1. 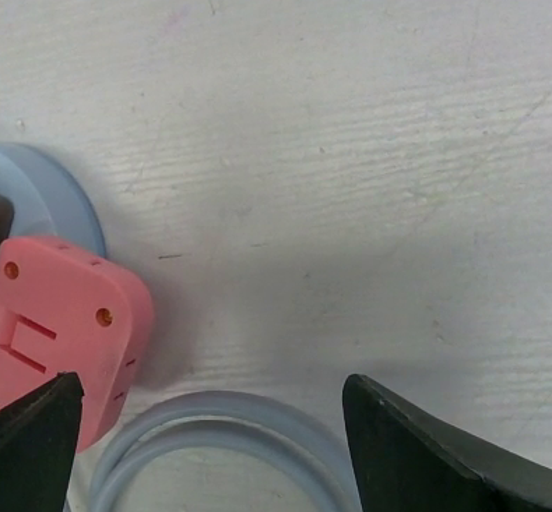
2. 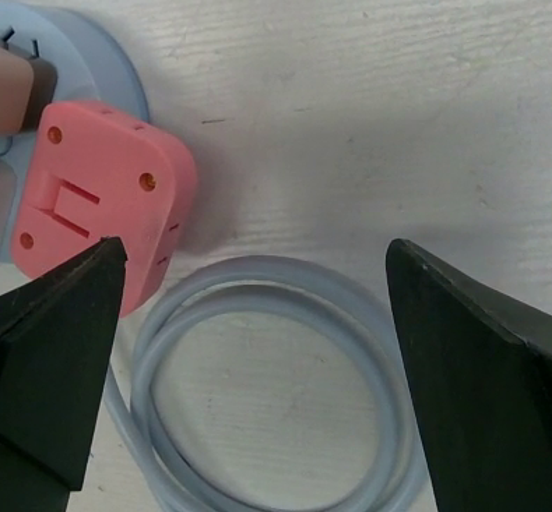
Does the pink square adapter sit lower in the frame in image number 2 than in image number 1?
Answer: No
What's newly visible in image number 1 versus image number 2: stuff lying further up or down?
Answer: Up
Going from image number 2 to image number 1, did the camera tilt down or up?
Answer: Up
